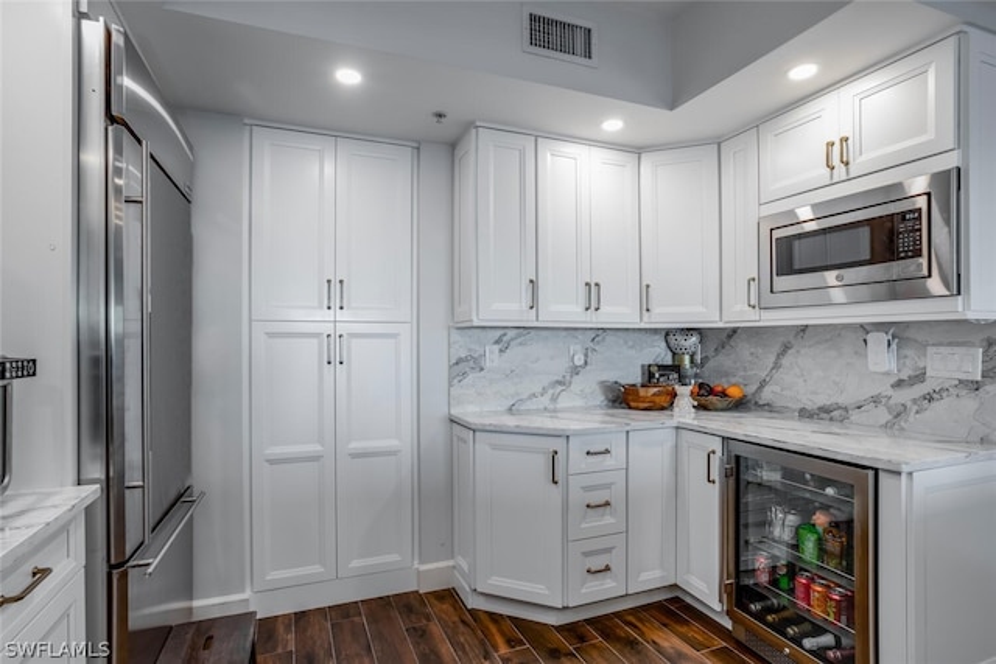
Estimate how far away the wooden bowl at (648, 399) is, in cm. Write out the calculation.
Edge pixels: (621, 397), (675, 397)
Real size ≈ 29.9 cm
Size in pixels = 675 − 621 = 54 px
Focal length ≈ 540 px
Distance = focal length × real size ÷ size in pixels = 540 × 29.9 ÷ 54 = 299.0 cm
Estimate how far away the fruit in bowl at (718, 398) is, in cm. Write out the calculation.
Edge pixels: (690, 393), (745, 397)
Real size ≈ 29.6 cm
Size in pixels = √((745 − 690)² + (397 − 393)²) = 55 px
Distance = focal length × real size ÷ size in pixels = 540 × 29.6 ÷ 55 = 290.6 cm
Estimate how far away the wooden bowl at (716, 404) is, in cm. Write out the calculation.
Edge pixels: (693, 400), (742, 402)
Real size ≈ 26.2 cm
Size in pixels = √((742 − 693)² + (402 − 400)²) = 49 px
Distance = focal length × real size ÷ size in pixels = 540 × 26.2 ÷ 49 = 288.7 cm
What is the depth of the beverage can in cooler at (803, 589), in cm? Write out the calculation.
Edge pixels: (805, 571), (802, 606)
Real size ≈ 13.6 cm
Size in pixels = √((805 − 802)² + (606 − 571)²) = 35 px
Distance = focal length × real size ÷ size in pixels = 540 × 13.6 ÷ 35 = 209.8 cm
